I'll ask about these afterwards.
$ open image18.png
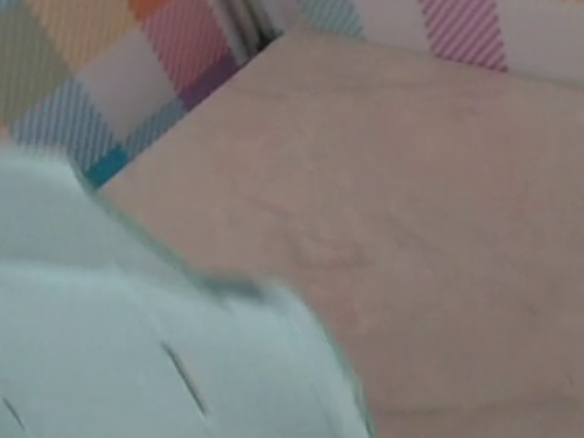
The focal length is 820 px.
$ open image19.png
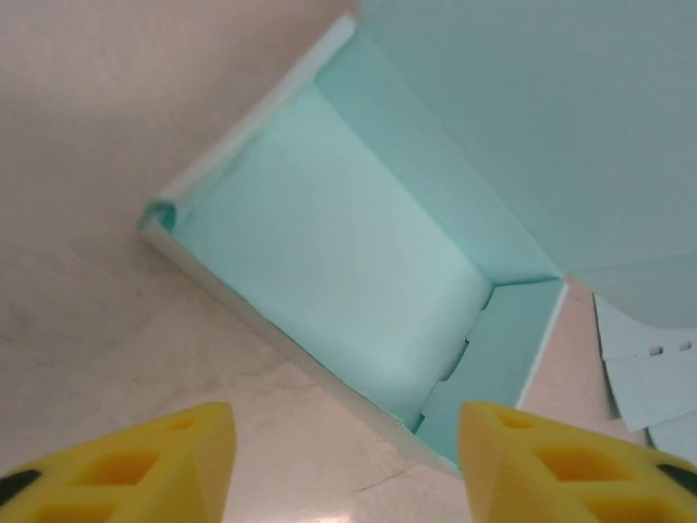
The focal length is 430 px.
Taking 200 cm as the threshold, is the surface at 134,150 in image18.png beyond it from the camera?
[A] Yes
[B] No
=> B
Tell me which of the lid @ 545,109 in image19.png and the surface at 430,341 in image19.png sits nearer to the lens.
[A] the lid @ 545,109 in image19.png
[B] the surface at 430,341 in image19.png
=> A
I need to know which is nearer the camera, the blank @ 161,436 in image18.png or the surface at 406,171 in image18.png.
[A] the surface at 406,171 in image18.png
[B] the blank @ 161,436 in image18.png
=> B
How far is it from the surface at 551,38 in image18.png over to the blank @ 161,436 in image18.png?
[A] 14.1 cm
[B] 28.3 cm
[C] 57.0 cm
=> C
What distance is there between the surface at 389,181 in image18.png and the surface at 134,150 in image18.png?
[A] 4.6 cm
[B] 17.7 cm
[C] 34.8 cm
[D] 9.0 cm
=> C
